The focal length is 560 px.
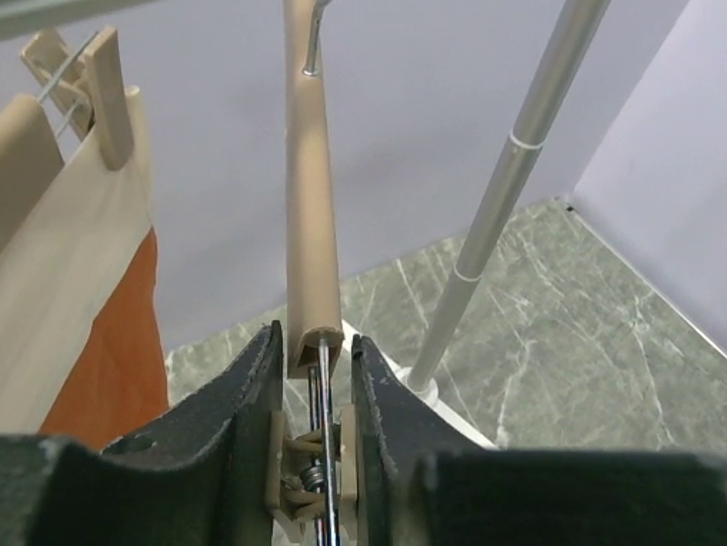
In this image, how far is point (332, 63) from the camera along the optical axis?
0.491 m

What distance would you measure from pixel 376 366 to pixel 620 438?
2.157 ft

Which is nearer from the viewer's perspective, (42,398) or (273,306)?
(42,398)

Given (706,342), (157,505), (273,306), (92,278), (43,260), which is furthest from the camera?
(706,342)

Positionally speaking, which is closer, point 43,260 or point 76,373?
point 43,260

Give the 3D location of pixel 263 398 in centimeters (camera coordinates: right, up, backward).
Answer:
(-2.0, -2.5, -11.2)

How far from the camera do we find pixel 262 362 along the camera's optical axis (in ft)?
0.382

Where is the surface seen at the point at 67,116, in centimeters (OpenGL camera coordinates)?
(-10.9, 5.8, -20.1)

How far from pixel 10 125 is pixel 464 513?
0.585 ft

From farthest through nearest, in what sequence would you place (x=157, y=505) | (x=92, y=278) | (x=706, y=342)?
1. (x=706, y=342)
2. (x=92, y=278)
3. (x=157, y=505)

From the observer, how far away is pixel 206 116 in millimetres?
454

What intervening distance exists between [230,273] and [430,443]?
0.558 metres

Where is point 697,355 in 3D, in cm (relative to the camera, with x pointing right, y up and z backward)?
(45.8, -11.3, -77.5)

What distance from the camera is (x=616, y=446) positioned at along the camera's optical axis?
2.175ft

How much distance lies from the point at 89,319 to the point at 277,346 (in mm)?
136

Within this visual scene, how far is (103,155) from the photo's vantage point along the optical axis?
8.60 inches

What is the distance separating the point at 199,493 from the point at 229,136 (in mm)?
450

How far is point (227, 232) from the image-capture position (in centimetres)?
56.5

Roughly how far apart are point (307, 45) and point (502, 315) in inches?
24.08

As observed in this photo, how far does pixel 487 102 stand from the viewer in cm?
65.5

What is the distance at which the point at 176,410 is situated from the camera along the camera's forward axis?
90 millimetres

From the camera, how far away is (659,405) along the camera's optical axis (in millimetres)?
711

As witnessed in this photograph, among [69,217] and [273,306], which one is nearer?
[69,217]
